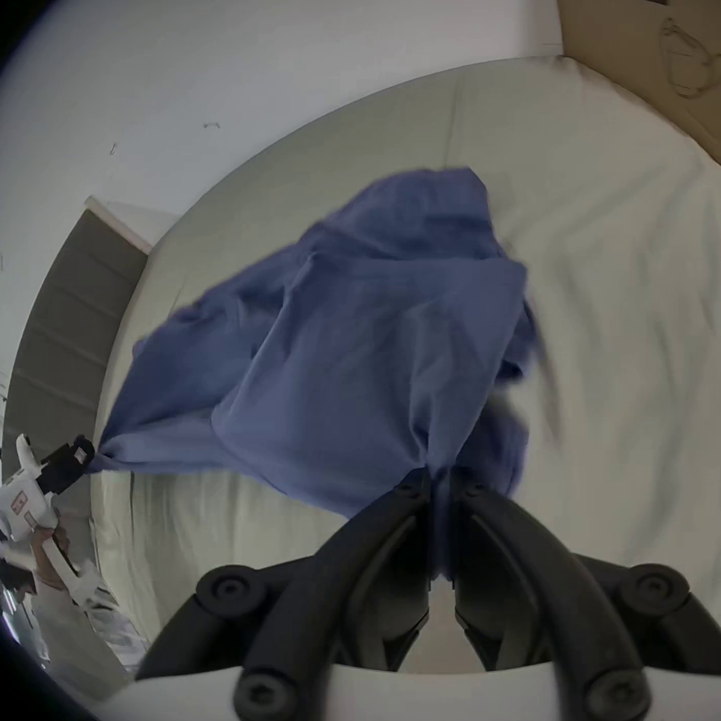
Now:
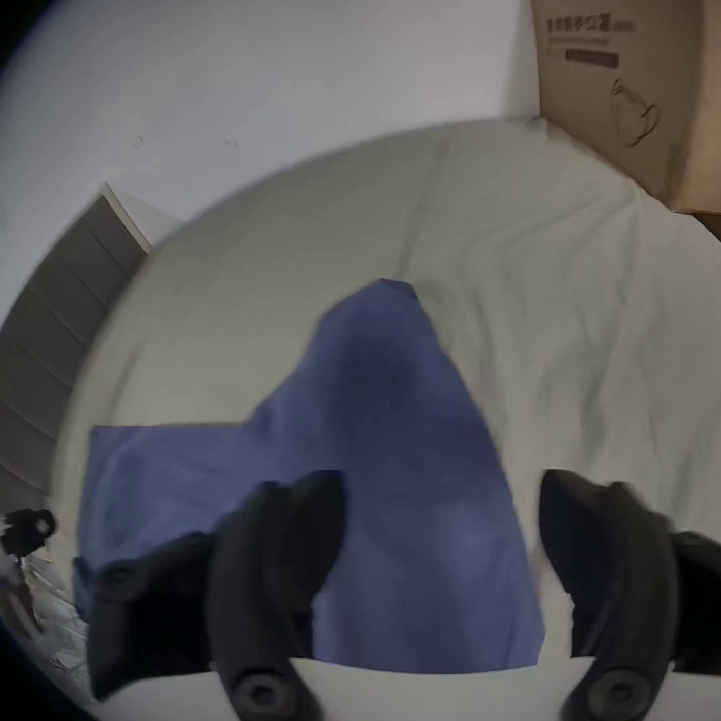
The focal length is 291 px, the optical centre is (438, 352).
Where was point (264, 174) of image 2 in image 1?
[260, 149]
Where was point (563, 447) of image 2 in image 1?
[637, 517]
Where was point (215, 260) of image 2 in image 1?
[214, 260]
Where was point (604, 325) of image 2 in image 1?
[691, 352]
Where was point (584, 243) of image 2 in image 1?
[659, 228]
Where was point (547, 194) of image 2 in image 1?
[602, 155]
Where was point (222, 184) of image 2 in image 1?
[216, 167]
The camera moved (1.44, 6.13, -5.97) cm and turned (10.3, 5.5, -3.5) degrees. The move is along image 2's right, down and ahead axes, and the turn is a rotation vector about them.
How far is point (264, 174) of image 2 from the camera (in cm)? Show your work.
Match in image 1: (260, 149)
Lens distortion: too large to triangulate
Depth by eye: about 69.3 cm
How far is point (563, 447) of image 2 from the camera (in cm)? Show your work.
Match in image 1: (637, 517)
Lens distortion: too large to triangulate
Depth by eye: about 17.6 cm
